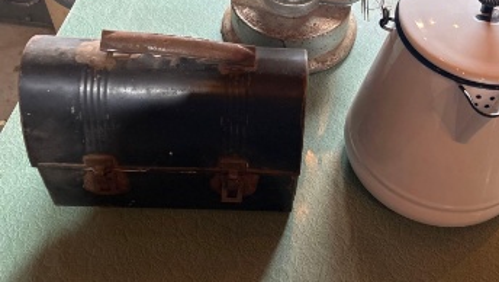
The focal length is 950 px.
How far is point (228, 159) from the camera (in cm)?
89.0
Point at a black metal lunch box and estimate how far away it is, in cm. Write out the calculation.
Pixel: (164, 119)
Opposite edges: (22, 111), (300, 131)
Size in the image = sqrt((300 - 22)^2 + (131 - 111)^2) = 279 px
Physical size ≈ 26.0 cm
Distance from the camera = focal length * physical size / size in the image = 950 * 26.0 / 279 = 88.5 cm
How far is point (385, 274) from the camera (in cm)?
91.1
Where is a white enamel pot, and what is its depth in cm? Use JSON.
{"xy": [456, 98], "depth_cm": 84.2}
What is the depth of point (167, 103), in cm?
86.9
